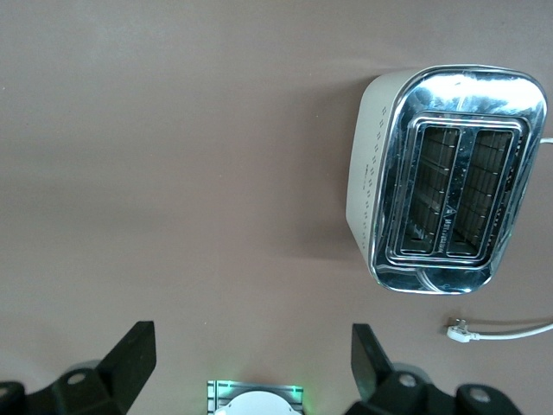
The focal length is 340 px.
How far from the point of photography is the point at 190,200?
0.542m

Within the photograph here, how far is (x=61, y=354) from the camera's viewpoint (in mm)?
657

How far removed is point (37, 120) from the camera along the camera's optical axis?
0.502 metres

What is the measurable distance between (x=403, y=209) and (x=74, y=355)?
0.682m

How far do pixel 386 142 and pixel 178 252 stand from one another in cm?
39.6

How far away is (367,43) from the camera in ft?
1.507

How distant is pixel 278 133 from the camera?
19.81 inches

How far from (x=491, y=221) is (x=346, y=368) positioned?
43.5cm

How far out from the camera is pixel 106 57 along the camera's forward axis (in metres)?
0.471

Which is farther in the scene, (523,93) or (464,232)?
(464,232)

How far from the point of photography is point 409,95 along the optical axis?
0.312m

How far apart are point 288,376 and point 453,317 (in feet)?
1.101

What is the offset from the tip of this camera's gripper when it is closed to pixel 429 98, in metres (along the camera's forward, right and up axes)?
(0.148, 0.152, 0.164)

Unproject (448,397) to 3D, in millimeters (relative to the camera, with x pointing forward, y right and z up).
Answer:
(103, 53, -59)

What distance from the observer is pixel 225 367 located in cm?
66.1

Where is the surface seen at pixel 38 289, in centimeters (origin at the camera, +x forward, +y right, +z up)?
(60.5, -43.9, -14.7)

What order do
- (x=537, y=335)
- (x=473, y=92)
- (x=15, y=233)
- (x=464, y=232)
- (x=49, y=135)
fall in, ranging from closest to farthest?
(x=473, y=92)
(x=464, y=232)
(x=49, y=135)
(x=15, y=233)
(x=537, y=335)

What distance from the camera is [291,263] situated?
1.896 ft

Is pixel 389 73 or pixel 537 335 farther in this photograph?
pixel 537 335

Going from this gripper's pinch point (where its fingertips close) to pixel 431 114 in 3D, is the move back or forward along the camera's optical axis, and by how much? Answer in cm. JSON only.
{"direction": "forward", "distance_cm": 15.3}

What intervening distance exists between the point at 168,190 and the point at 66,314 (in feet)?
1.081

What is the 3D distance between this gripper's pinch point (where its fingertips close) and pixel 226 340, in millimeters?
519

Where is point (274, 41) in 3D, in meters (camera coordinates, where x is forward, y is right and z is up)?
(0.460, -0.006, 0.232)

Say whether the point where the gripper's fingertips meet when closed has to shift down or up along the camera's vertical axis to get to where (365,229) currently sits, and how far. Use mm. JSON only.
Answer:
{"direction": "up", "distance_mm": 36}

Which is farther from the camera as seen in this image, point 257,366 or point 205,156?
point 257,366

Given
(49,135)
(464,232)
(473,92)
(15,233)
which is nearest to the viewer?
(473,92)

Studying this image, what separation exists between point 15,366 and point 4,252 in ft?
0.857
